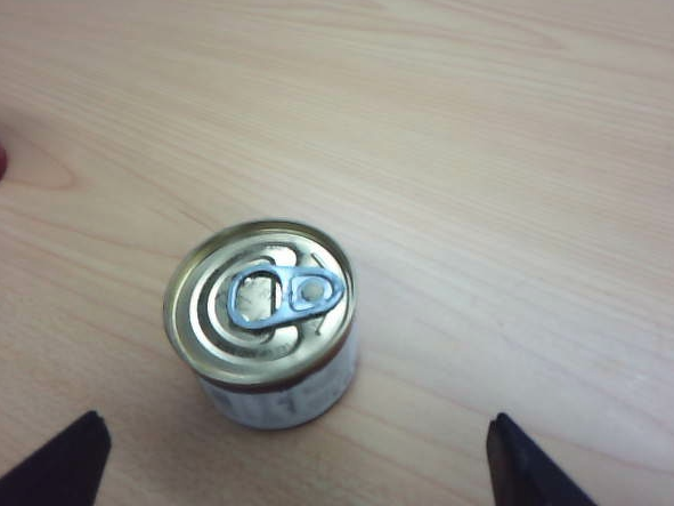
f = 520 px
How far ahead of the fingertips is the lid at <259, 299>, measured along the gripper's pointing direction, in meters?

0.052

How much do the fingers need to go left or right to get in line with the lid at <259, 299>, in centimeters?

1.7 left

